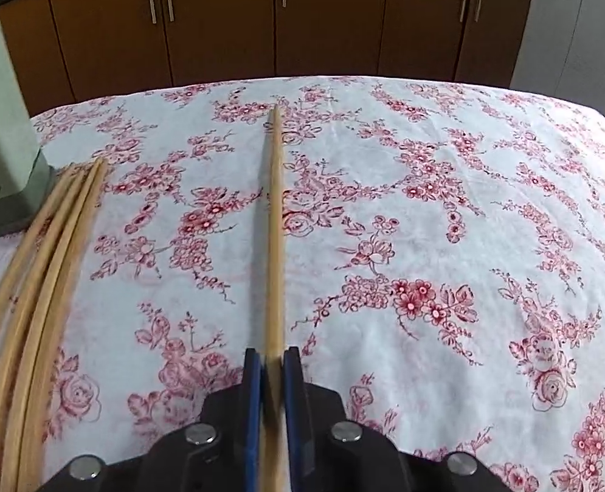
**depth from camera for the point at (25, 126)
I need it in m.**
0.161

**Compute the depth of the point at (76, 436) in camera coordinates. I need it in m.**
0.101

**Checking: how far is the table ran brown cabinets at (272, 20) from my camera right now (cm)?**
113.3

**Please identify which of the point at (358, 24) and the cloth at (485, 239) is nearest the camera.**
cloth at (485, 239)

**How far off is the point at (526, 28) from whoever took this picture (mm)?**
1294

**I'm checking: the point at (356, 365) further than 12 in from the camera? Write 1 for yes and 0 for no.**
0

